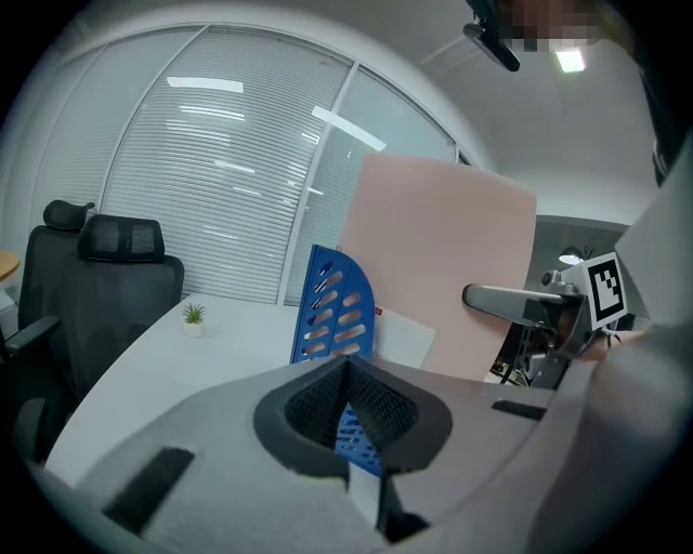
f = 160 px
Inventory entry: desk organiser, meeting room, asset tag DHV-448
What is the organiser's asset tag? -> The organiser's asset tag is DHV-448.
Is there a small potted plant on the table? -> Yes, there is.
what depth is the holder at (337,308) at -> Approx. 20.7 cm
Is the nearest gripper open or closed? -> The nearest gripper looks closed on something, with its jaws not spread wide.
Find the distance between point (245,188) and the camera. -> Approx. 70.1 cm
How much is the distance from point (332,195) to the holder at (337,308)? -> Approx. 86.4 cm
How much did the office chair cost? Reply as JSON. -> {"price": null, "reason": "The photo can't show what the chair cost."}
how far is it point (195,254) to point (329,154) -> Approx. 92.5 cm
